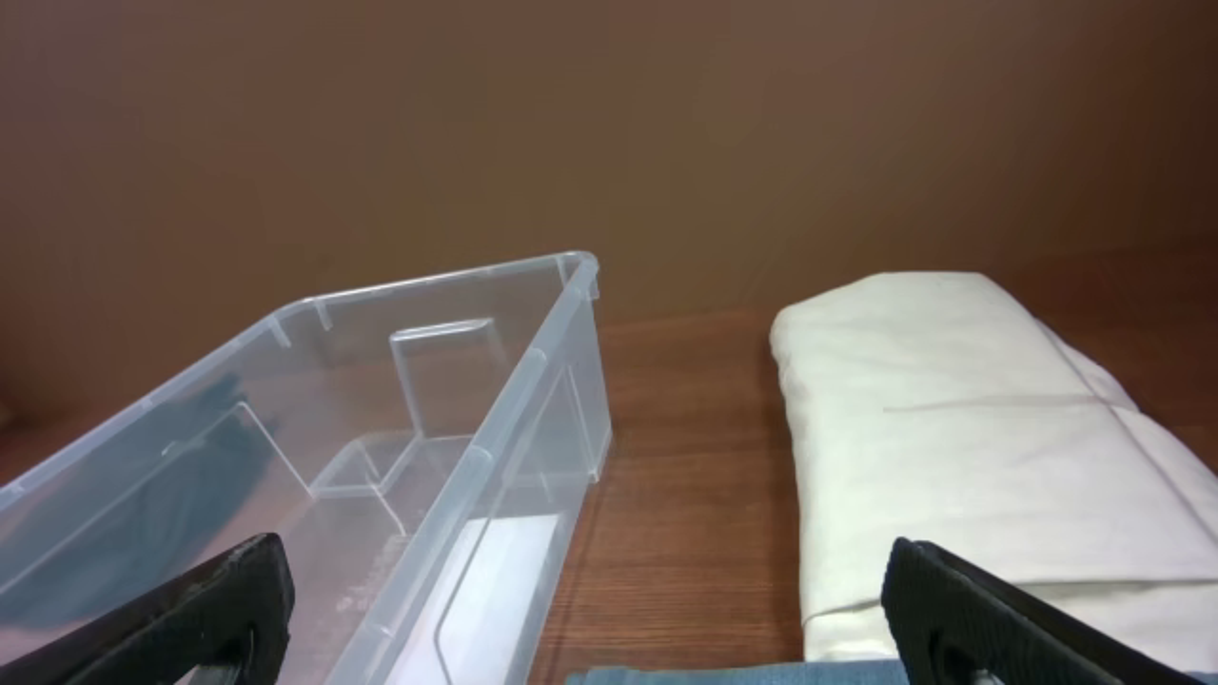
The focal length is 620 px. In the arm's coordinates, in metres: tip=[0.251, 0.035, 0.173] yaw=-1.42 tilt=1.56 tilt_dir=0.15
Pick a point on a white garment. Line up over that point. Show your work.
White garment: pixel (979, 446)
Going straight down, the gripper lands: below the picture
Error right in the picture ≈ 0.158 m
Error up in the picture ≈ 0.185 m
Picture right, in the arm's axes = (cos(yaw), sin(yaw)) = (cos(-1.42), sin(-1.42)) = (0.150, -0.989)
Picture up, in the arm's axes = (-sin(yaw), cos(yaw)) = (0.989, 0.150)
Move = error right × picture right + error up × picture up = 0.158 × (0.150, -0.989) + 0.185 × (0.989, 0.150) = (0.207, -0.129) m
Target = tip + move = (0.251, 0.035) + (0.207, -0.129) = (0.458, -0.094) m
Length of the move = √(0.207² + (-0.129)²) = 0.244 m
Lined up already (within 0.02 m)? 0.244 ≥ 0.02, so no
